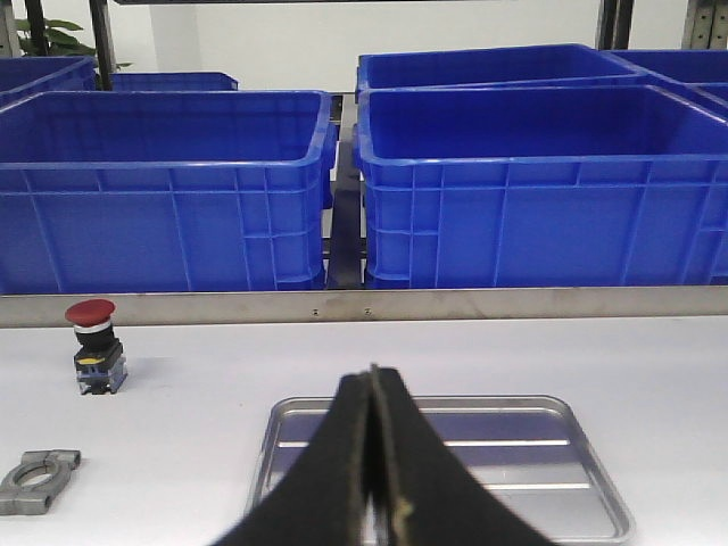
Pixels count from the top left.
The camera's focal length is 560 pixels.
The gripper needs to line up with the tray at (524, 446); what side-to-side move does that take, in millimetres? For the tray at (524, 446): 117 mm right.
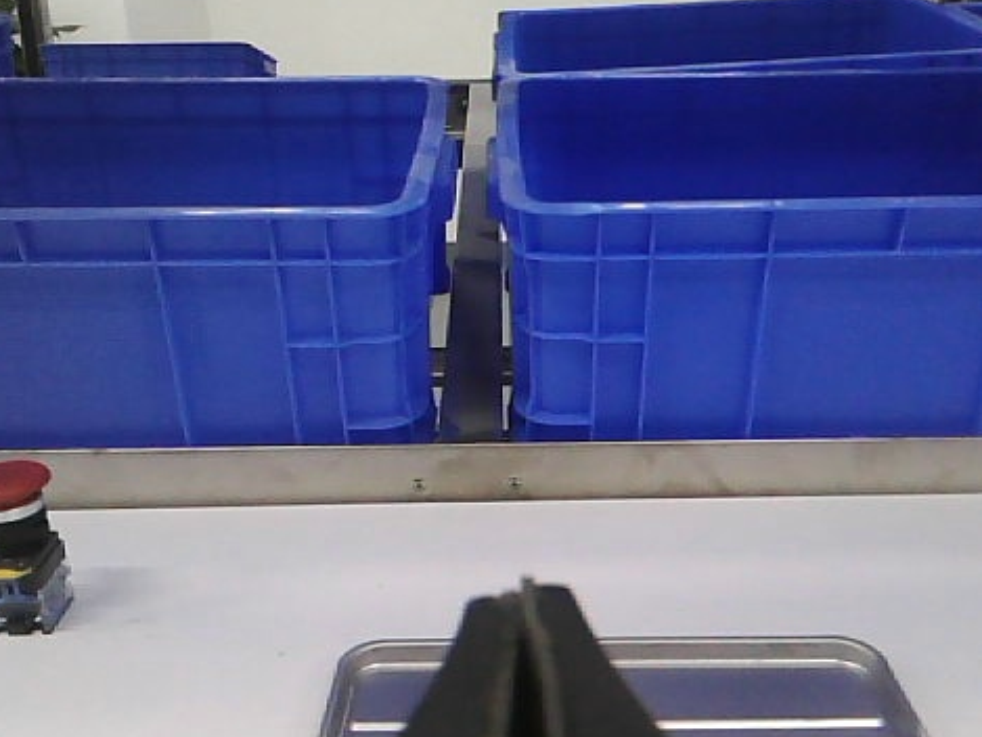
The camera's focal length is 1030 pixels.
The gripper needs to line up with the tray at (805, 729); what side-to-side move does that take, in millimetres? For the tray at (805, 729): 118 mm right.
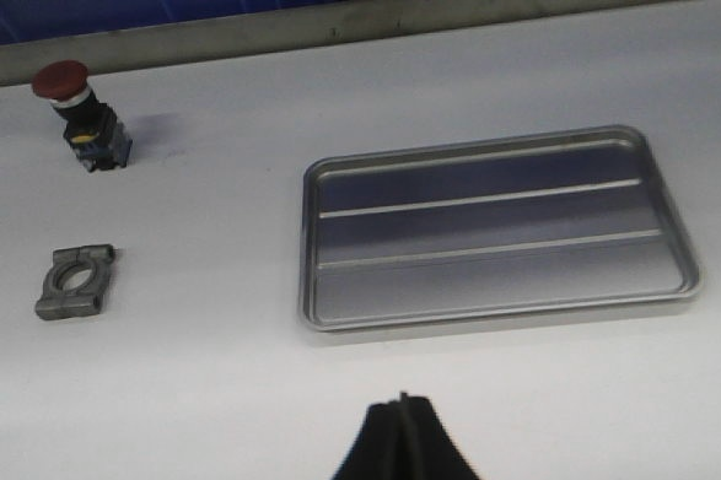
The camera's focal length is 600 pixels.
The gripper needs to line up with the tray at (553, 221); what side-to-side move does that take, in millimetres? For the tray at (553, 221): 101 mm right.
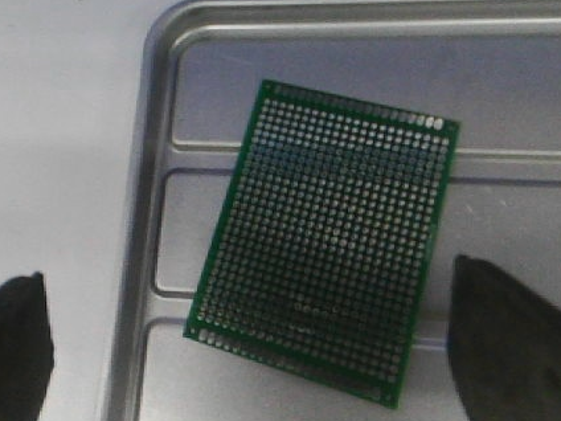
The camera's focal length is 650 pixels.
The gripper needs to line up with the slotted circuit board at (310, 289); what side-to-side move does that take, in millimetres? For the slotted circuit board at (310, 289): 17 mm right.
